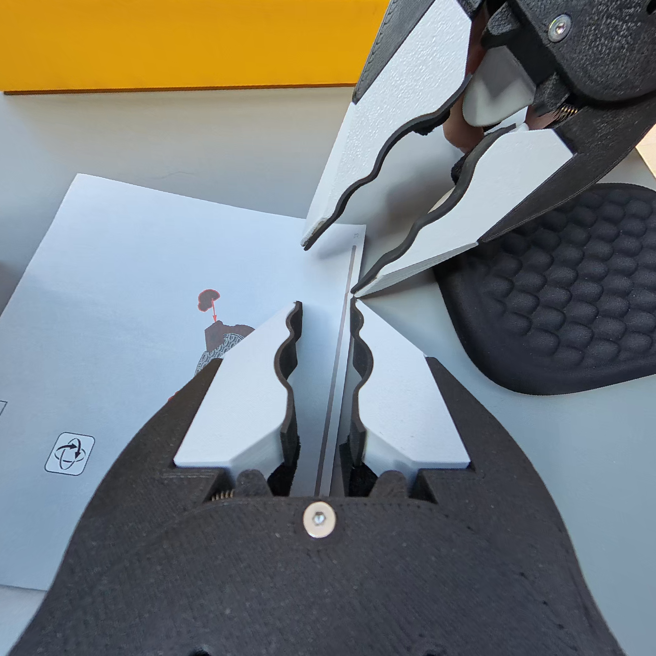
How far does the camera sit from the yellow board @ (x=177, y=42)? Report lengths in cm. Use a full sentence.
The distance from the camera to the yellow board @ (x=177, y=42) is 17.0 centimeters.
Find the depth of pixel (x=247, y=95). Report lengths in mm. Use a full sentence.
The distance from the camera to pixel (x=247, y=95) is 201 millimeters.
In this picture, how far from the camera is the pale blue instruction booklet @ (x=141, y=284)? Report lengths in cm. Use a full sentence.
From the viewpoint of this photo, the pale blue instruction booklet @ (x=141, y=284) is 15.1 centimeters away.
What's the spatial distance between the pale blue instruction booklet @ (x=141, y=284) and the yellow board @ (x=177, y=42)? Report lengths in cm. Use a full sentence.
distance from the pale blue instruction booklet @ (x=141, y=284) to the yellow board @ (x=177, y=42) is roughly 15.4 centimeters
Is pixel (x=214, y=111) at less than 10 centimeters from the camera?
Nope.
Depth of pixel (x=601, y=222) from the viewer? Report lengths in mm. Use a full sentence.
The distance from the camera to pixel (x=601, y=222) is 174 millimeters.
